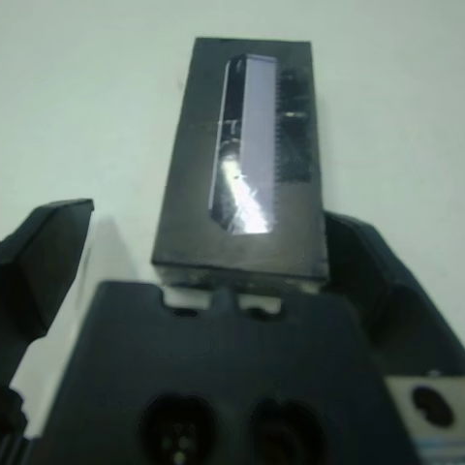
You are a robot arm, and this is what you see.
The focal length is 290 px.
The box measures 5.4 centimeters across.
